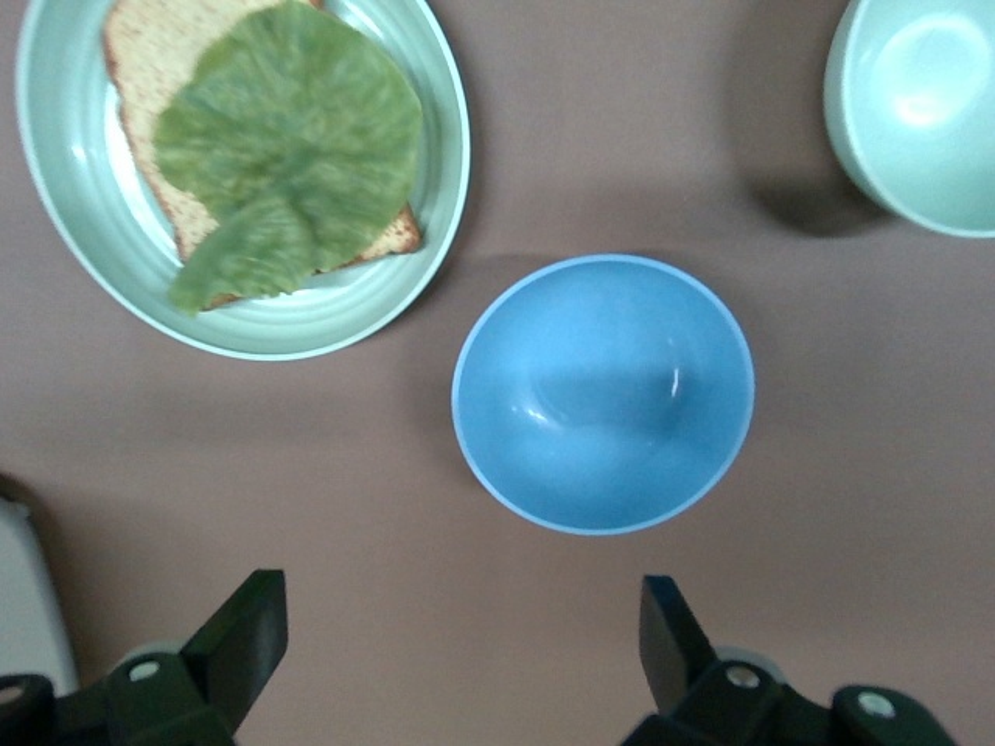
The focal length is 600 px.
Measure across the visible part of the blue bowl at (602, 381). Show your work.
Real size ≈ 13.6 cm
Edges: (453, 394), (753, 394)
Apparent size = 753 - 453 = 300 px
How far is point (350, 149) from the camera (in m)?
0.265
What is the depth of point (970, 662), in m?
0.380
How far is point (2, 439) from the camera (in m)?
0.342
